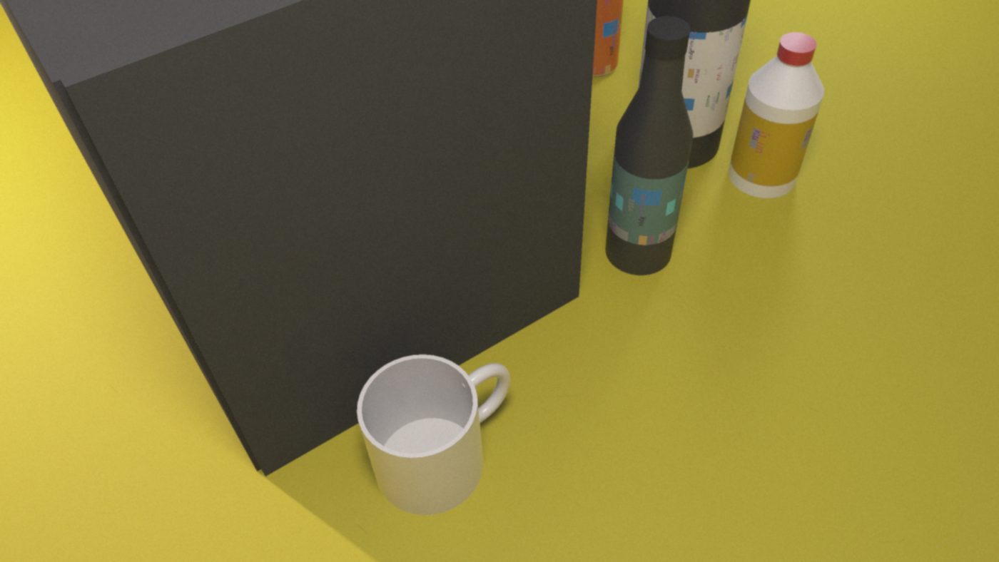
Question: What's the camera depth reading for the bottle at (651, 156) (inches)? Digits only.
Answer: 25.3

Question: What's the camera depth reading for the mug at (425, 422) (inches)? Digits only.
Answer: 25.6

Question: What's the camera depth reading for the point at (29, 465) (inches)? Digits only.
Answer: 25.3

Question: What's the camera depth reading for the point at (569, 270) (inches)? Digits only.
Answer: 27.4

Question: What's the camera depth reading for the point at (336, 412) (inches)? Digits only.
Answer: 24.8

Question: What's the camera depth reading for the point at (544, 33) (inches)? Digits only.
Answer: 20.0

Question: depth of the point at (282, 375)
(Unit: inches) Digits only.
Answer: 22.3

